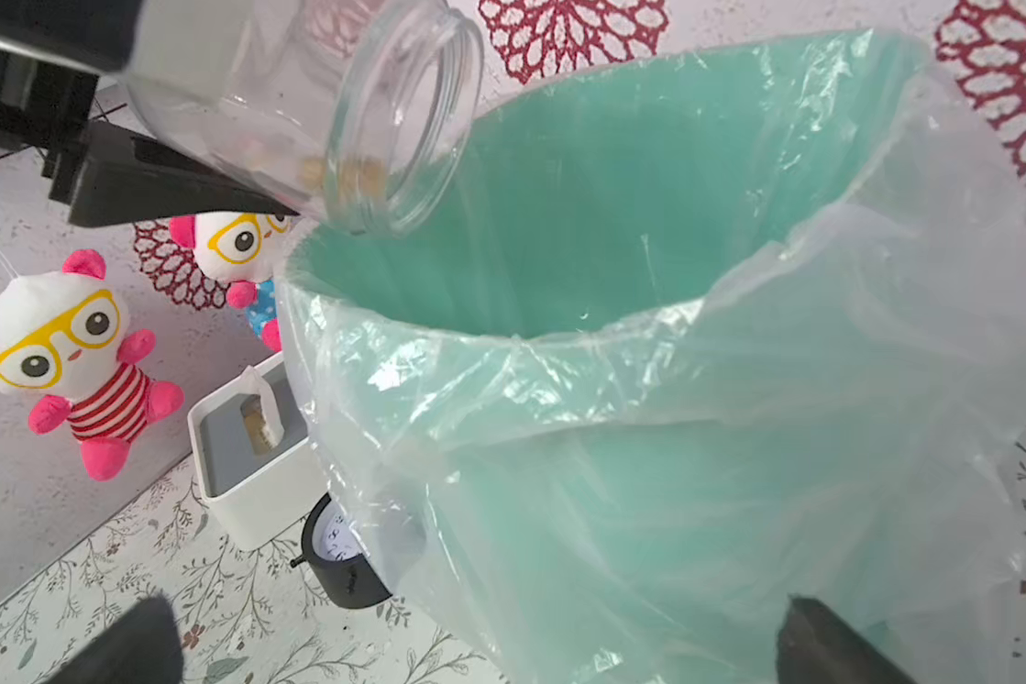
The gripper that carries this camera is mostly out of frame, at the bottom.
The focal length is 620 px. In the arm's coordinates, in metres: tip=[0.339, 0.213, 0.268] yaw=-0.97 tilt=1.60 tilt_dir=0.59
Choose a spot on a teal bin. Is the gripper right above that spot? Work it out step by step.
Teal bin: at (656, 473)
Going straight down, the gripper lands: below the picture
Gap right in the picture: about 0.034 m
Gap up in the picture: about 0.046 m
Picture right, in the arm's axes = (cos(yaw), sin(yaw)) = (cos(-0.97), sin(-0.97)) = (0.565, -0.825)
Picture up, in the arm's axes = (-sin(yaw), cos(yaw)) = (0.825, 0.565)
Move = gap right * picture right + gap up * picture up = 0.034 * (0.565, -0.825) + 0.046 * (0.825, 0.565) = (0.057, -0.002) m
Goal = tip + move = (0.339, 0.213) + (0.057, -0.002) = (0.396, 0.211) m
Length of the move = sqrt(0.057^2 + (-0.002)^2) = 0.057 m
Lined up (within 0.02 m)? 0.057 >= 0.02, so no
